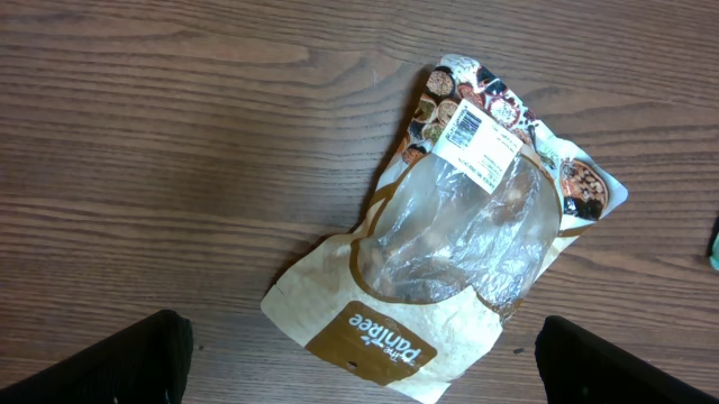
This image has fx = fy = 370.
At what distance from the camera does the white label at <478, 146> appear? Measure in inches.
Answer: 8.5
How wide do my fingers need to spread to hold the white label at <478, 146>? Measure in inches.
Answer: 1.7
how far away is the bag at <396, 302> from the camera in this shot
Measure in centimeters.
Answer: 22.2
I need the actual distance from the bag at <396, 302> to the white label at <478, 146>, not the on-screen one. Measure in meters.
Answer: 0.106
